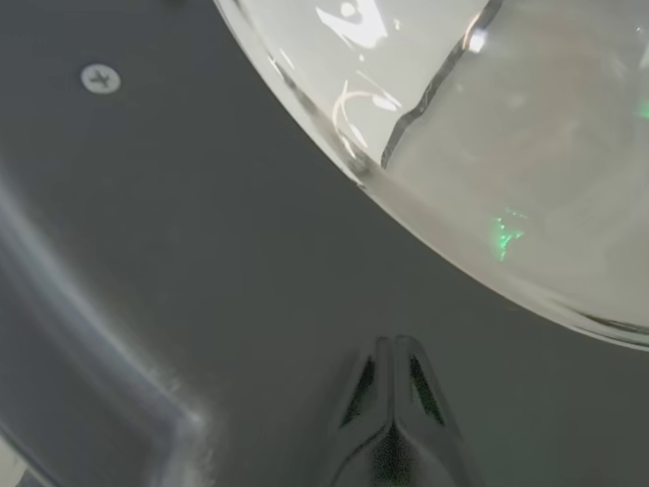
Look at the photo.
[request] please estimate depth for the spot at 140,90
(1) 0.19 m
(2) 0.08 m
(3) 0.29 m
(4) 0.12 m
[reply] 4
[request] Straight-line distance, the spot at 520,471 to the spot at 146,84?
(1) 0.06 m
(2) 0.13 m
[reply] 2
[request] Tell me the depth offset from the spot at 520,471 to the spot at 124,3. No need to be exact.
[reply] 0.02 m.
[request] Can you estimate how far the spot at 256,235 is from the spot at 124,3?
(1) 0.07 m
(2) 0.03 m
(3) 0.12 m
(4) 0.23 m
[reply] 1
